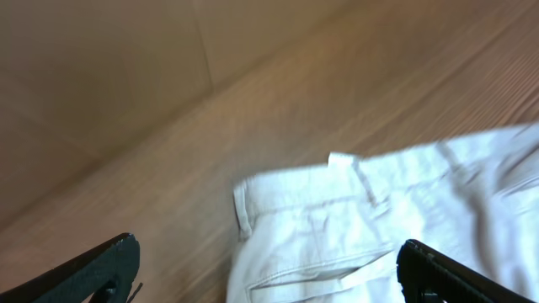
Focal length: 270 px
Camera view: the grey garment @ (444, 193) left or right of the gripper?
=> Right
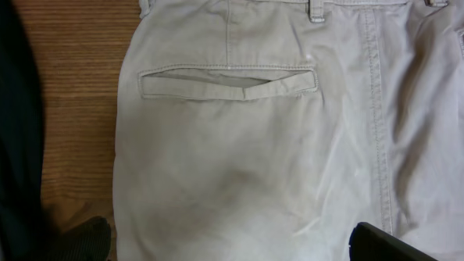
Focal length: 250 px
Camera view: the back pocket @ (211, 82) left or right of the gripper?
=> Left
